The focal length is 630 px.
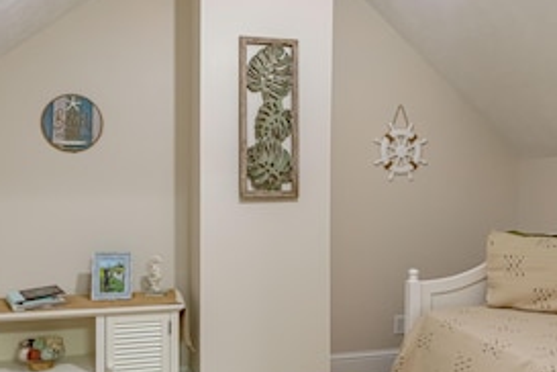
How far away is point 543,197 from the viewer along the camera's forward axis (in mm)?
3795

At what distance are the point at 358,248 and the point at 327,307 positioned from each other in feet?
2.09

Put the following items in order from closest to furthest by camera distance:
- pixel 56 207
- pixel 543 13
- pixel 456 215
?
1. pixel 543 13
2. pixel 56 207
3. pixel 456 215

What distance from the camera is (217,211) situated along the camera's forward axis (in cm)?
305

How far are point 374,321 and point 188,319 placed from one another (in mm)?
1129

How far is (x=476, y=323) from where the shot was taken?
9.37 feet

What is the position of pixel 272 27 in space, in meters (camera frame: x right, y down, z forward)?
(-0.02, -0.78, 3.07)

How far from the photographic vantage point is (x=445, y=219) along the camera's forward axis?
12.8 ft

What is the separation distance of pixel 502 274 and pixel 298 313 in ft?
3.43

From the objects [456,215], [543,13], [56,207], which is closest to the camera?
[543,13]

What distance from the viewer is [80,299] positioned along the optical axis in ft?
10.4

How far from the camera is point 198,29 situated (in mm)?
3035

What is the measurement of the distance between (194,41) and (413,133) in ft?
4.80

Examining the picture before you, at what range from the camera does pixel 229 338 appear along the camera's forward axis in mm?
3087

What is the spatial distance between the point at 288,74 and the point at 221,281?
3.46ft

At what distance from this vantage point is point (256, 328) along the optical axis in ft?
10.2

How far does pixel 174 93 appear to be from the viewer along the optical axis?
3.45 m

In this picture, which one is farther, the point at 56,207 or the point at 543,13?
the point at 56,207

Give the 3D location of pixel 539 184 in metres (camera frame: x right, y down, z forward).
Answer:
(1.64, -0.01, 3.84)

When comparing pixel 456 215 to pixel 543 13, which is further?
pixel 456 215

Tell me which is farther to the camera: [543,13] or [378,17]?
[378,17]

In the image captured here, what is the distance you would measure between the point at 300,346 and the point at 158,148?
1284 mm

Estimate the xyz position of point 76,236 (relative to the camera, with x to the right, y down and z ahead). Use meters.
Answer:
(-1.04, 0.25, 3.35)
